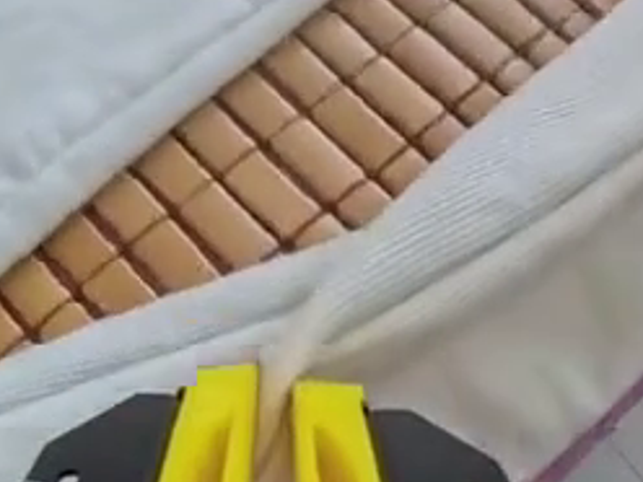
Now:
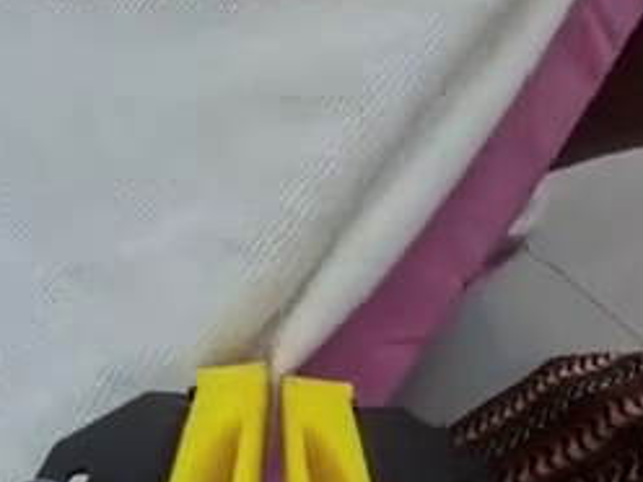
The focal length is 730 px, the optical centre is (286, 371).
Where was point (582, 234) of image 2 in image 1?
out of view
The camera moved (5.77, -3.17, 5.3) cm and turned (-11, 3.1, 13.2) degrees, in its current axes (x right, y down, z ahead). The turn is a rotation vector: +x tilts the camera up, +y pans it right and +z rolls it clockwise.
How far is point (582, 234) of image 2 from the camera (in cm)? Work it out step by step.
In image 1: out of view, so can't triangulate
Estimated depth ≈ 89.8 cm
